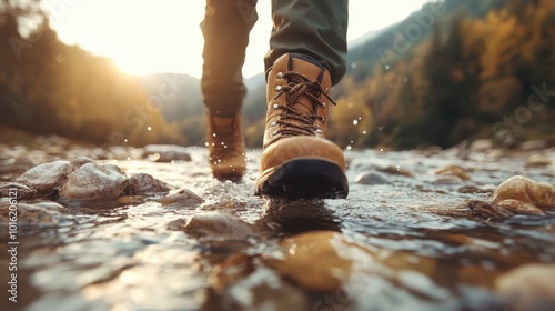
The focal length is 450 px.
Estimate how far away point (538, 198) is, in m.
0.71
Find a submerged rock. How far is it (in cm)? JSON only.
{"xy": [218, 227], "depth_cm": 50.5}
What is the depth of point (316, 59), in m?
0.79
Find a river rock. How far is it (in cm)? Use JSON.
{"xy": [316, 260], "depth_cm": 42.3}
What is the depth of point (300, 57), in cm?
76.5
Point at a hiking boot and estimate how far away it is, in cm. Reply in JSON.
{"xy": [300, 133], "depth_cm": 71.3}
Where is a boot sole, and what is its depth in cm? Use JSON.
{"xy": [304, 180], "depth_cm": 58.5}
